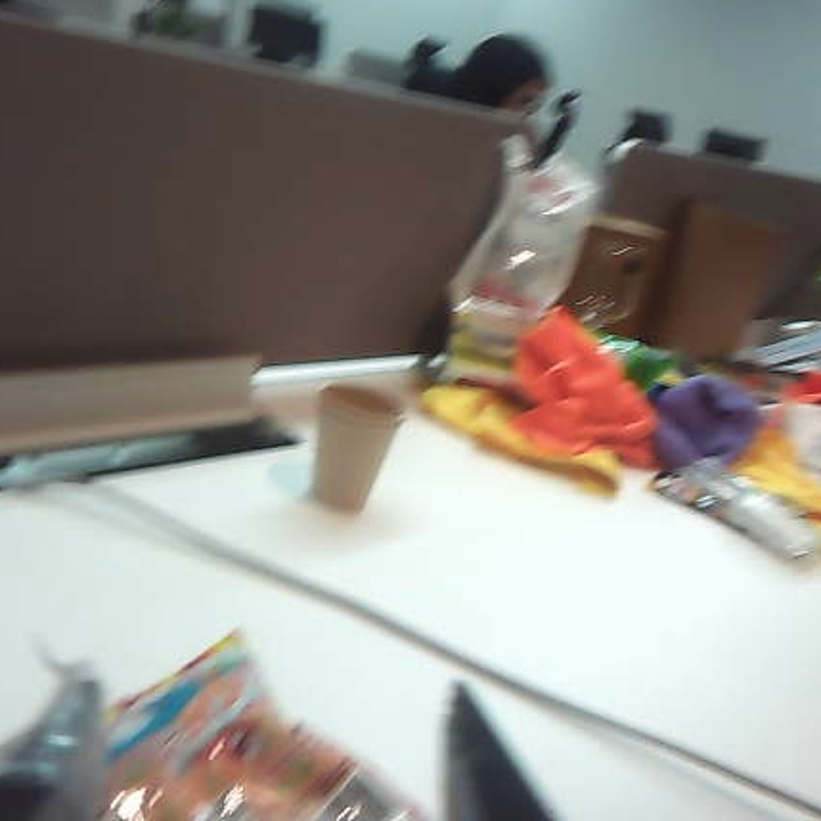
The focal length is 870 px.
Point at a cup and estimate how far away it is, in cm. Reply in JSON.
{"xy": [358, 418], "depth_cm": 71.6}
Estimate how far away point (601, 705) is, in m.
0.595
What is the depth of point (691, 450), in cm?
101.0
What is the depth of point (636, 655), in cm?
66.2
